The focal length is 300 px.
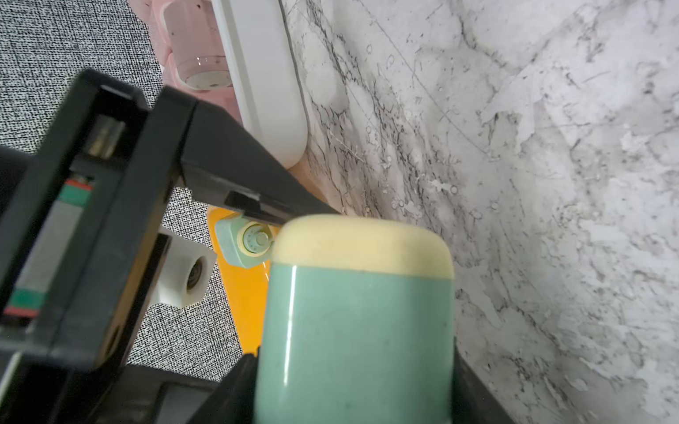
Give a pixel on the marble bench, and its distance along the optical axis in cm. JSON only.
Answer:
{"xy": [554, 158], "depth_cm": 13.5}

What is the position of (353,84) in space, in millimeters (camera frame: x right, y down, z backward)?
(11, -88, -215)

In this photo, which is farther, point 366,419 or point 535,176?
point 535,176

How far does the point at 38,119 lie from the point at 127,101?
1.909 feet

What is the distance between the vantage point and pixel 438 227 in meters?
0.195

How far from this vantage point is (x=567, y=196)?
0.135 m

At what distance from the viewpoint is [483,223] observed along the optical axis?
0.557 ft

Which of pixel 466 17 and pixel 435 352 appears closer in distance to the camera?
pixel 435 352

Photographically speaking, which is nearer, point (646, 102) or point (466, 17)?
point (646, 102)

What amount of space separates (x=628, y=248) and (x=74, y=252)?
19.5 cm

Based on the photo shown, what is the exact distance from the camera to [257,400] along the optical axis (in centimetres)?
7.8

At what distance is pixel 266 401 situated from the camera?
7.5cm

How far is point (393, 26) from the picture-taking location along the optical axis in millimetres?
177

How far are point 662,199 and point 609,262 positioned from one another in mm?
32

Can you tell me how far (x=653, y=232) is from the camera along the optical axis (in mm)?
116

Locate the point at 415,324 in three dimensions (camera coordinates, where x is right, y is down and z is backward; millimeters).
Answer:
(19, 26, -74)

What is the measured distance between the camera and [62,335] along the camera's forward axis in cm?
7.2

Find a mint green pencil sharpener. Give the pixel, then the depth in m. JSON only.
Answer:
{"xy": [358, 297], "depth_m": 0.074}
